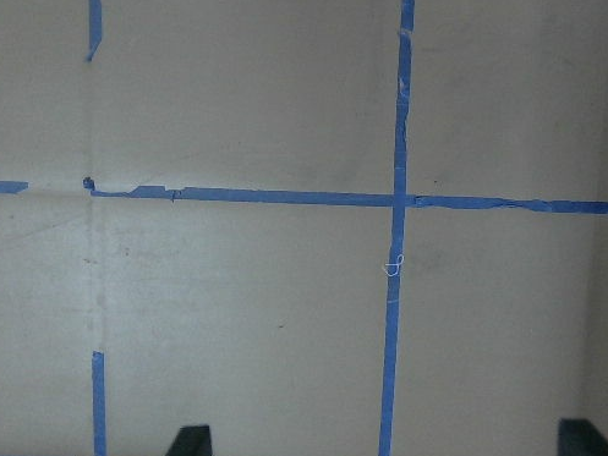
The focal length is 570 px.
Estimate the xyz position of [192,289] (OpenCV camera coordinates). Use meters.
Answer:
(-0.093, 0.051, 0.481)

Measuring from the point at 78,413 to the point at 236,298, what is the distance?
0.561ft

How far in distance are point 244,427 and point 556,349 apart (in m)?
0.276

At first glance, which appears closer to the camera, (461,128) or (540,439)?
(461,128)

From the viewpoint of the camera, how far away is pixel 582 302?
46.6 centimetres

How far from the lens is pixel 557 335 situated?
1.543 feet

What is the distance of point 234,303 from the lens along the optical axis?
0.481m

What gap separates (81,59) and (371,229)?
267 mm

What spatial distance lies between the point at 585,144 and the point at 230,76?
11.45 inches

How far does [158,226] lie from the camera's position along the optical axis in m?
0.476

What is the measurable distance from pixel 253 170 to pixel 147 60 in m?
0.119

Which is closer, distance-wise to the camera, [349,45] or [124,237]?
[349,45]

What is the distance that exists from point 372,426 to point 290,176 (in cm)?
22.6

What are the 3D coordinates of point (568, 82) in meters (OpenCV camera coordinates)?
(0.211, -0.117, 0.443)

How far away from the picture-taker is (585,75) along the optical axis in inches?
17.39

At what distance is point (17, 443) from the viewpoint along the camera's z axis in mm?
507

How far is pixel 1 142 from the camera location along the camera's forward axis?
47.3 cm

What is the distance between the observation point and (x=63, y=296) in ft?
1.600

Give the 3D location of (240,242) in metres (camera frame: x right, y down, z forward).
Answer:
(-0.052, 0.012, 0.474)

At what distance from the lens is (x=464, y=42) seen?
1.455 ft
